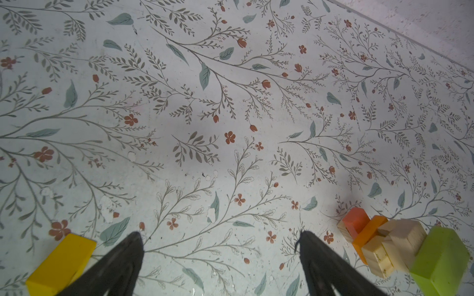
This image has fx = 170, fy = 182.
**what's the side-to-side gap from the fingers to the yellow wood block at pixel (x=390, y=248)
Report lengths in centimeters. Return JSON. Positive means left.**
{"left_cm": -18.7}

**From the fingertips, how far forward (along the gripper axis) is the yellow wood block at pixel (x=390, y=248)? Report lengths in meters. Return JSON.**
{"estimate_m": 0.053}

